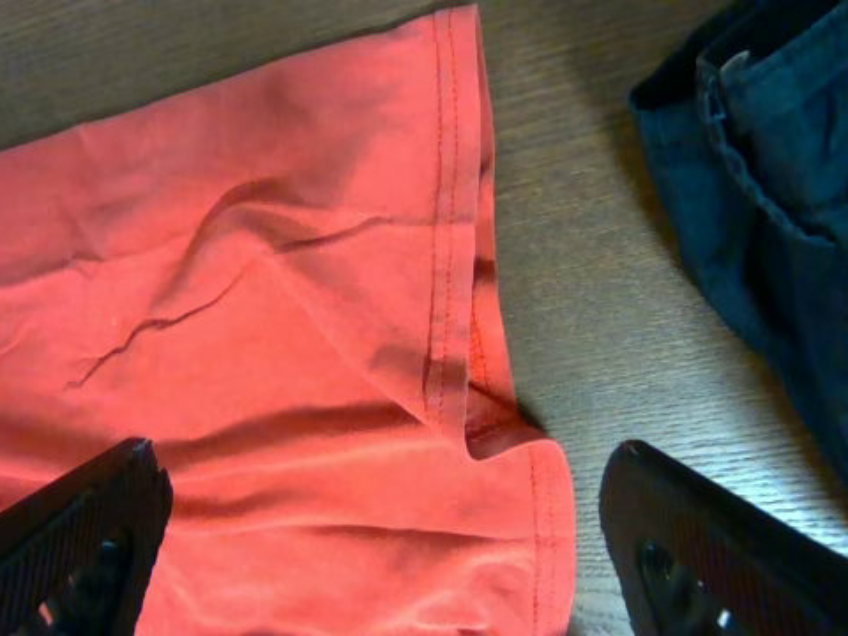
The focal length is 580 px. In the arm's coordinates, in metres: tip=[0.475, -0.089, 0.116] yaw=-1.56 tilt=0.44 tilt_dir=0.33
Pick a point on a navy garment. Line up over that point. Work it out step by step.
Navy garment: at (794, 112)
Going straight down, the gripper lands at: (430, 406)
Offset right in the image: about 0.079 m
Offset up in the image: about 0.076 m
Image right, in the arm's axes = (cos(yaw), sin(yaw)) = (cos(-1.56), sin(-1.56)) = (0.011, -1.000)
Image up, in the arm's axes = (-sin(yaw), cos(yaw)) = (1.000, 0.011)
Move = offset right * image right + offset up * image up = 0.079 * (0.011, -1.000) + 0.076 * (1.000, 0.011) = (0.077, -0.078) m
New position = tip + move = (0.475, -0.089) + (0.077, -0.078) = (0.552, -0.167) m
Distance to move = sqrt(0.077^2 + (-0.078)^2) = 0.110 m
Lined up already (within 0.02 m)? 0.110 >= 0.02, so no
